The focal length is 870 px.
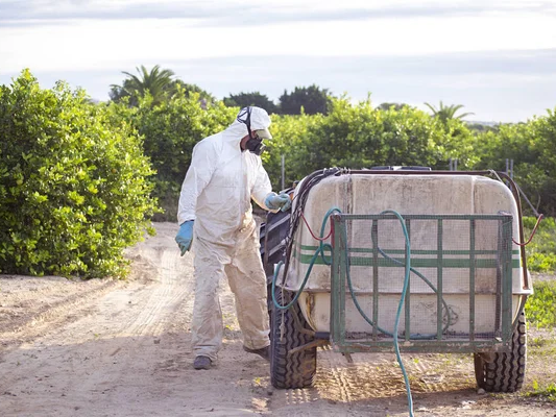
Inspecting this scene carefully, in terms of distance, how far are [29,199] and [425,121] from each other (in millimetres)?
14957

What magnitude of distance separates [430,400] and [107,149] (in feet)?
26.9

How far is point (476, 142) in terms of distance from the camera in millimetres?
31313

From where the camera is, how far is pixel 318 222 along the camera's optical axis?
6.26m

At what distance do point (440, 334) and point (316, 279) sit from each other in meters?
0.95

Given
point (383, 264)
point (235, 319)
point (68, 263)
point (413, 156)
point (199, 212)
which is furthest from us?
point (413, 156)

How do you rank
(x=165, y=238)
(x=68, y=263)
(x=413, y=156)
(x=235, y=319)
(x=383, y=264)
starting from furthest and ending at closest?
(x=413, y=156) → (x=165, y=238) → (x=68, y=263) → (x=235, y=319) → (x=383, y=264)

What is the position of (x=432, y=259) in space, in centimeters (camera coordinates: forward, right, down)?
(608, 108, 35)

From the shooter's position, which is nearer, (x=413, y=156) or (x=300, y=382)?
(x=300, y=382)

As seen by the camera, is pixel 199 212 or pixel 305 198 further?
pixel 199 212

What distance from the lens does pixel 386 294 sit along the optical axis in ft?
20.1

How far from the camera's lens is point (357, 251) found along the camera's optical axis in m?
6.07

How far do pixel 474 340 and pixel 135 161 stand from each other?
9165 millimetres

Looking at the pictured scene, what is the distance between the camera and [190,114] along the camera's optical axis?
24781 mm

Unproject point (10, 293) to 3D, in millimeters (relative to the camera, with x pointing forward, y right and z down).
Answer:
(10783, -3319, 1056)

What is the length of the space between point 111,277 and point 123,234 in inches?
37.9

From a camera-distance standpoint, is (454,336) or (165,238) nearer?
(454,336)

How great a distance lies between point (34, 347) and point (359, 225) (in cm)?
385

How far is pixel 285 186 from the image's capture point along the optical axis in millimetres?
25596

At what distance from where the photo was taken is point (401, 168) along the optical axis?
25.3 feet

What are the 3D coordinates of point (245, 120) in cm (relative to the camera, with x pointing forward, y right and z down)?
(779, -29, -79)

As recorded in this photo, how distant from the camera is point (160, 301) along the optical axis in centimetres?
1158

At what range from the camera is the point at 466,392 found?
6.91 meters
